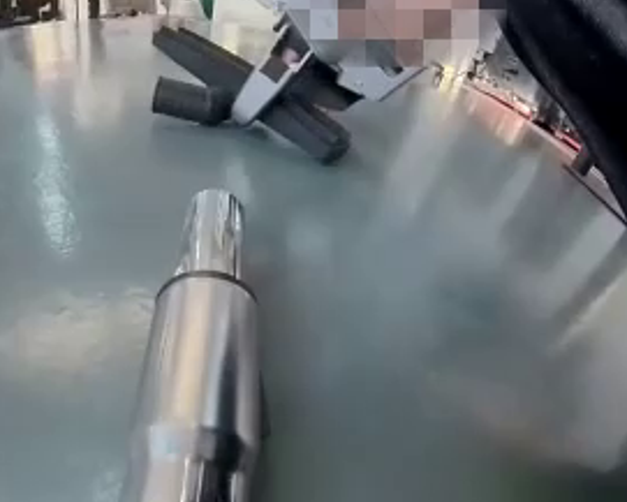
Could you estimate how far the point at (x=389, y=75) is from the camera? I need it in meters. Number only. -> 0.312
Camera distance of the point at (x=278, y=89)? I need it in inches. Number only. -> 13.1
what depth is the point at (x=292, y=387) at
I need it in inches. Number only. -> 6.1
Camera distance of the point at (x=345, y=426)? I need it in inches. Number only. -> 5.9
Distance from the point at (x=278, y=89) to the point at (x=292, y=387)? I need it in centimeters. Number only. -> 27.5
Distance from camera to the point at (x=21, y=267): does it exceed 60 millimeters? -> yes
